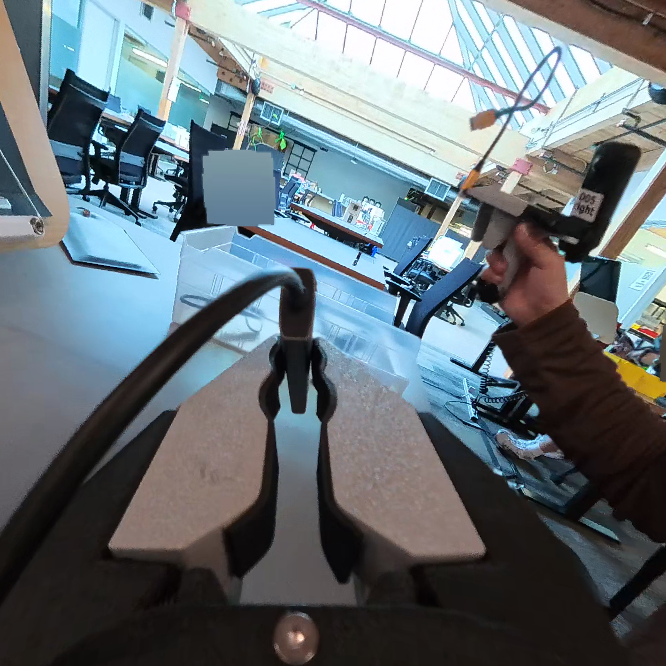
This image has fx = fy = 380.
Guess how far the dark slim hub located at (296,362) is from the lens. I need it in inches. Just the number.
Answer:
4.9
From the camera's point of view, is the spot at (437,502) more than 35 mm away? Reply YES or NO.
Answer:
YES
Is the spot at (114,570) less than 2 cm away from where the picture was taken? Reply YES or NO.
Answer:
NO
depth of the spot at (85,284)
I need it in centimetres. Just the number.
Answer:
42.4
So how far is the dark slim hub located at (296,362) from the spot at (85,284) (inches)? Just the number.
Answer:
16.3
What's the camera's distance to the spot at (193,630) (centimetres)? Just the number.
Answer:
4.5
